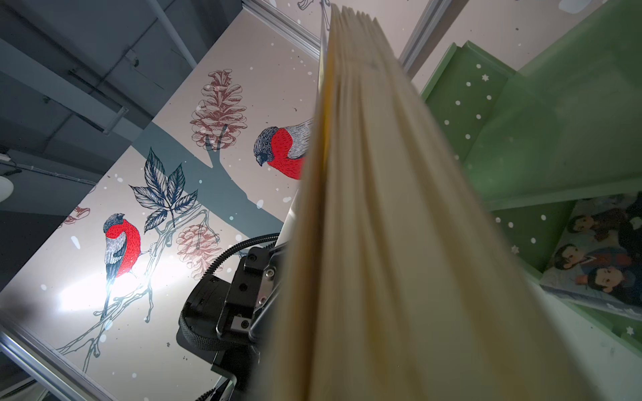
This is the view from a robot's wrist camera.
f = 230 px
How much distance separates the camera from the spot at <332, 343> in cm? Answer in JSON.
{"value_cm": 7.8}

Let me know the depth of the spot at <165, 359>. I need it in cm. Answer in JSON.
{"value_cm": 55.9}

From where this photo was taken, how far away is the spot at <270, 140> in cm? Answer in JSON.
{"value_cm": 66.9}

Range to the spot at <67, 83> in cm? Answer in JSON.
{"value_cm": 161.0}

How far is the spot at <273, 277> from me, looking through this camera in cm? Answer in JSON.
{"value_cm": 18.2}

What is the depth value of the spot at <479, 92> in cm? Answer in JSON.
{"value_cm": 28.6}

Tell me how far into the scene the spot at <204, 281> sits, measured from the camera. I need it in cm. Answer in JSON.
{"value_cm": 24.7}

